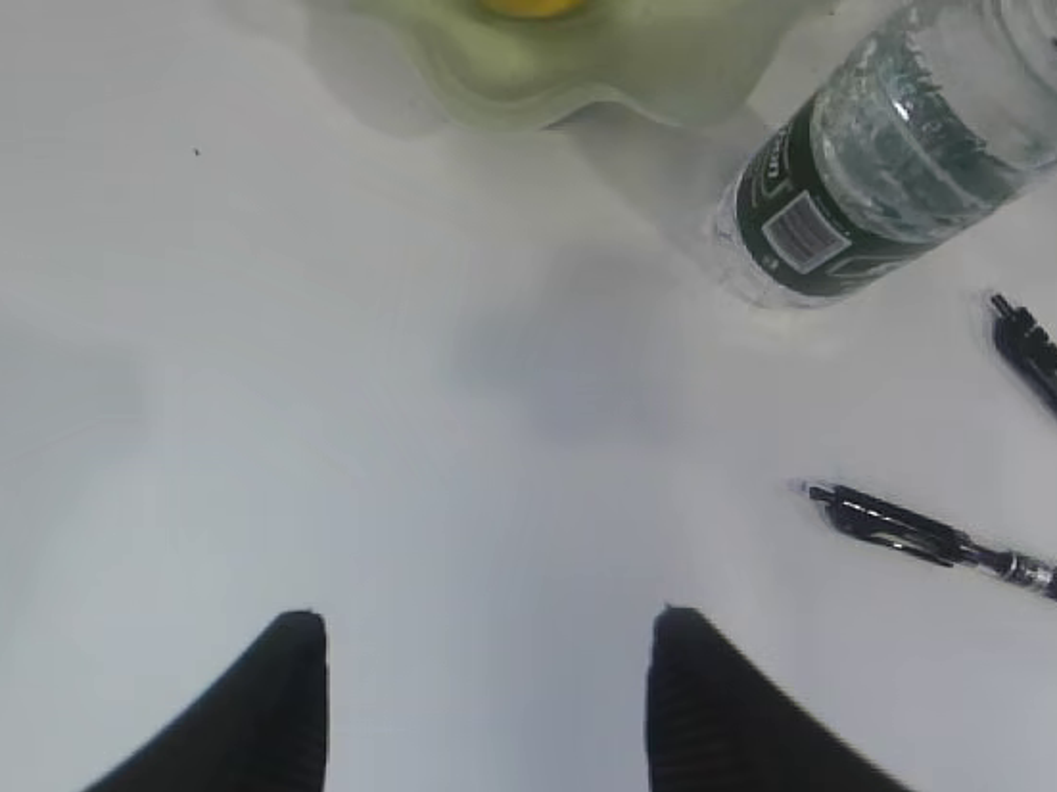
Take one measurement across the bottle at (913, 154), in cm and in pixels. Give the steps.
Actual size: about 5.6 cm
Endpoints: (850, 56), (962, 230)
Apparent size = sqrt((962 - 850)^2 + (230 - 56)^2) = 207 px
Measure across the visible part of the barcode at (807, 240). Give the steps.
Actual size: about 2.1 cm
Endpoints: (782, 211), (826, 262)
Apparent size = sqrt((826 - 782)^2 + (262 - 211)^2) = 67 px
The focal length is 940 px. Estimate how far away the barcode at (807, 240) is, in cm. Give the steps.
Distance = focal length * actual size / apparent size = 940 * 2.1 / 67 = 29.5 cm
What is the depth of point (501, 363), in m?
0.337
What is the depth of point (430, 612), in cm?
31.9
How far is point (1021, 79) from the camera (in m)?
0.215
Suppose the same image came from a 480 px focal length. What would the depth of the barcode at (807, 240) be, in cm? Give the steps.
Distance = focal length * actual size / apparent size = 480 * 2.1 / 67 = 15.0 cm
